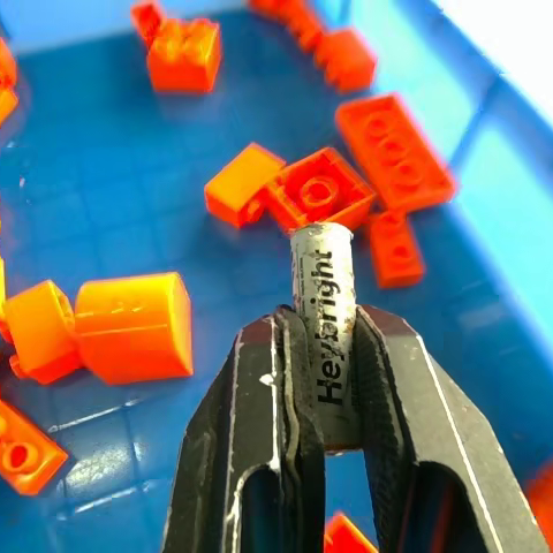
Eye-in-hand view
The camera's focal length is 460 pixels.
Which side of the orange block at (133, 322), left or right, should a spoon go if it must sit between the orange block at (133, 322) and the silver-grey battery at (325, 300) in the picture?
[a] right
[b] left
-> a
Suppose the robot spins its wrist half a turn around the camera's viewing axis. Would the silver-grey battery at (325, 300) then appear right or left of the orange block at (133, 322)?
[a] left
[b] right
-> a
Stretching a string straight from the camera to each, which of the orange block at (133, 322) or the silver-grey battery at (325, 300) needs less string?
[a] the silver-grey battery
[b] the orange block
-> a
